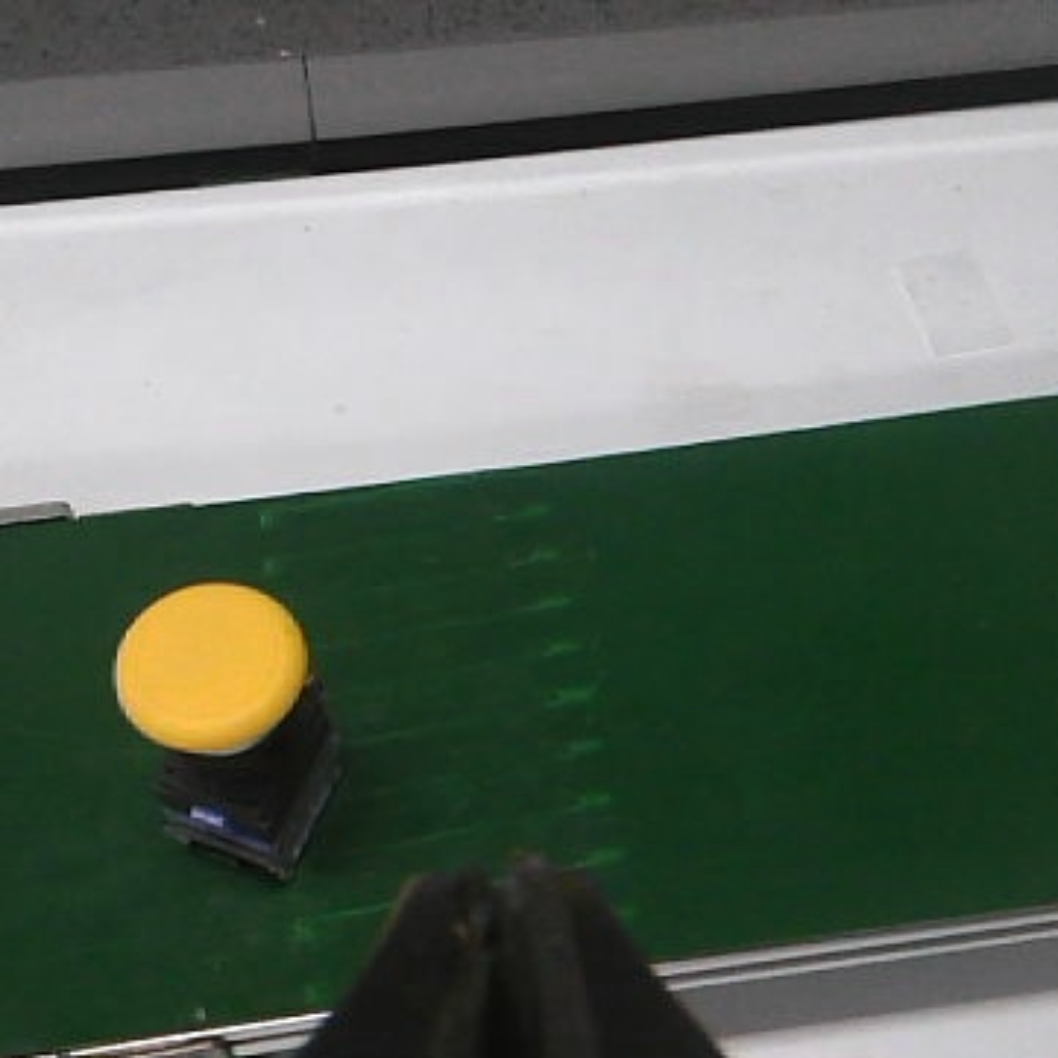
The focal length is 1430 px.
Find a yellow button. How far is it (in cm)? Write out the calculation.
Position in the image: (215, 657)
Endpoints: (115, 668), (306, 668)
Apparent size = 306 - 115 = 191 px
True size: about 3.8 cm
Distance = focal length * true size / apparent size = 1430 * 3.8 / 191 = 28.5 cm
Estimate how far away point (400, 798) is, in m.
0.350
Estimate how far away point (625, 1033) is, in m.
0.089
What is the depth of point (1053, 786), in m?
0.350
